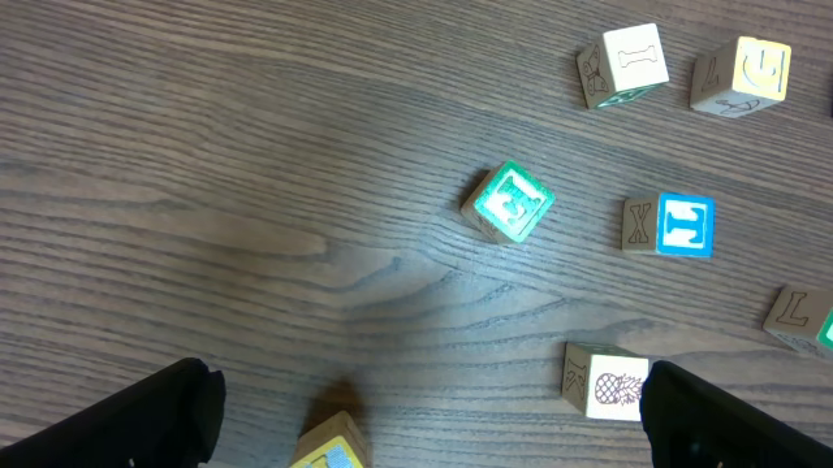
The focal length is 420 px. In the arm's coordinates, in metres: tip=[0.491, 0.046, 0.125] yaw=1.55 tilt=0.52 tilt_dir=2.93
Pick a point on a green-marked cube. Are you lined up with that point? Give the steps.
Green-marked cube: at (799, 320)
Going straight down, the gripper lands at: (389, 312)
Gap right in the image ≈ 0.221 m
Gap up in the image ≈ -0.001 m
Image right, in the arm's axes = (cos(yaw), sin(yaw)) = (cos(1.55), sin(1.55)) = (0.021, 1.000)
Image up, in the arm's axes = (-sin(yaw), cos(yaw)) = (-1.000, 0.021)
Move = gap right · image right + gap up · image up = 0.221 · (0.021, 1.000) + (-0.001) · (-1.000, 0.021) = (0.006, 0.221) m
Goal = tip + move = (0.491, 0.046) + (0.006, 0.221) = (0.497, 0.267) m
Length of the move = √(0.006² + 0.221²) = 0.221 m
Lined up (within 0.02 m)? 0.221 ≥ 0.02, so no
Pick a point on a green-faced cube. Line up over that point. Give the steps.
Green-faced cube: at (508, 206)
Going straight down, the gripper lands at: (389, 312)
Gap right in the image ≈ 0.054 m
Gap up in the image ≈ 0.055 m
Image right, in the arm's axes = (cos(yaw), sin(yaw)) = (cos(1.55), sin(1.55)) = (0.021, 1.000)
Image up, in the arm's axes = (-sin(yaw), cos(yaw)) = (-1.000, 0.021)
Move = gap right · image right + gap up · image up = 0.054 · (0.021, 1.000) + 0.055 · (-1.000, 0.021) = (-0.054, 0.055) m
Goal = tip + move = (0.491, 0.046) + (-0.054, 0.055) = (0.437, 0.101) m
Length of the move = √((-0.054)² + 0.055²) = 0.077 m
Lined up to begin with (within 0.02 m)? 0.077 ≥ 0.02, so no
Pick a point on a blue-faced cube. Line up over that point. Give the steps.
Blue-faced cube: at (667, 219)
Going straight down, the gripper lands at: (389, 312)
Gap right in the image ≈ 0.135 m
Gap up in the image ≈ 0.051 m
Image right, in the arm's axes = (cos(yaw), sin(yaw)) = (cos(1.55), sin(1.55)) = (0.021, 1.000)
Image up, in the arm's axes = (-sin(yaw), cos(yaw)) = (-1.000, 0.021)
Move = gap right · image right + gap up · image up = 0.135 · (0.021, 1.000) + 0.051 · (-1.000, 0.021) = (-0.048, 0.136) m
Goal = tip + move = (0.491, 0.046) + (-0.048, 0.136) = (0.443, 0.182) m
Length of the move = √((-0.048)² + 0.136²) = 0.144 m
Lined up to begin with (within 0.02 m)? 0.144 ≥ 0.02, so no
